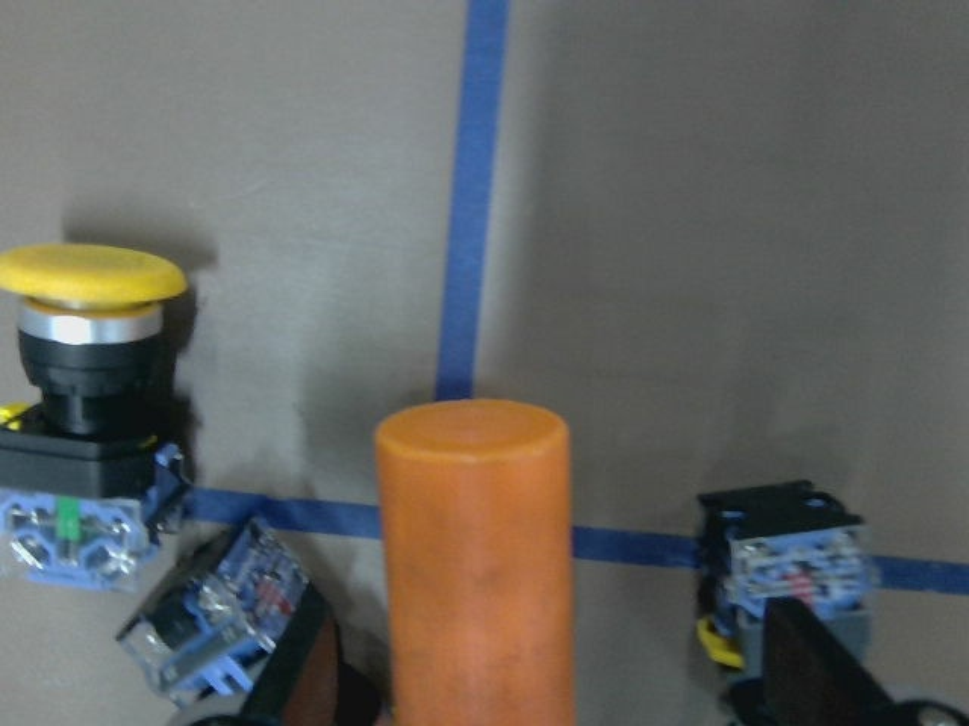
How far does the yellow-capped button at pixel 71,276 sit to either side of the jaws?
left: 100 mm

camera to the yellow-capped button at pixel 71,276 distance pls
roughly 148 mm

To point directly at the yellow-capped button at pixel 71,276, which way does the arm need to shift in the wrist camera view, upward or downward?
up

